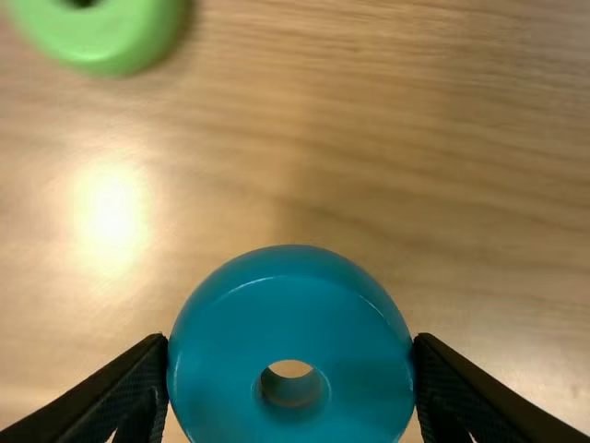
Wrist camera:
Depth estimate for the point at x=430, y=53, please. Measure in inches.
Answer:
It's roughly 5.2 inches from the lens.
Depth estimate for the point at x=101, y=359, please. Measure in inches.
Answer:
It's roughly 6.4 inches from the lens.
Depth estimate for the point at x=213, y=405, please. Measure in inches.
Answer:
It's roughly 3.4 inches from the lens.
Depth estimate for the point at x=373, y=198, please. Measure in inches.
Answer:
It's roughly 5.7 inches from the lens.
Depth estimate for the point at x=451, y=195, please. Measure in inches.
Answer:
It's roughly 5.8 inches from the lens.
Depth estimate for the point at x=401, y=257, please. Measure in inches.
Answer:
It's roughly 6.0 inches from the lens.
